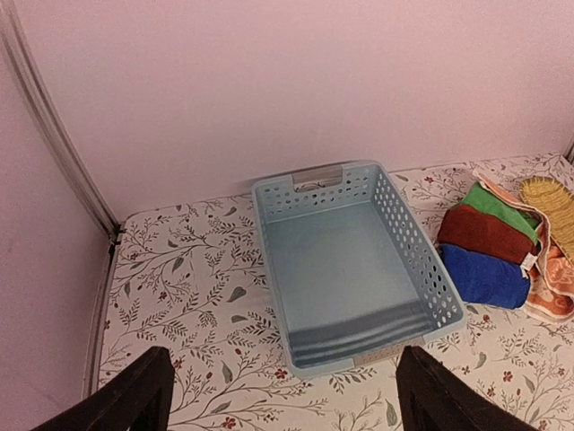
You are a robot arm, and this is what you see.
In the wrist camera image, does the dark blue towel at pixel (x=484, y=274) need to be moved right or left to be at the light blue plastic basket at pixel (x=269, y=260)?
Left
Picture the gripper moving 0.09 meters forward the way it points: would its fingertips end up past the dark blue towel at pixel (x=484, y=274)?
No
